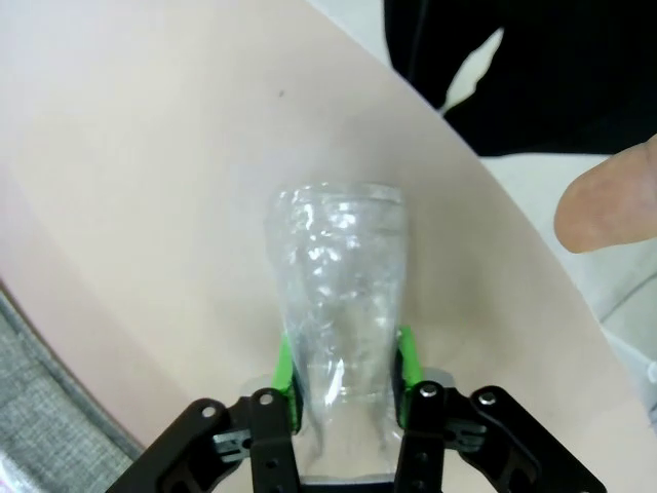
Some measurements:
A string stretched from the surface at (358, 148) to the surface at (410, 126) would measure 2.6 centimetres.
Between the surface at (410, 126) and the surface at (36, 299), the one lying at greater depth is the surface at (36, 299).
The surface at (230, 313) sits 18.7 centimetres from the camera.
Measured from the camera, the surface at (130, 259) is 18.9 centimetres away.
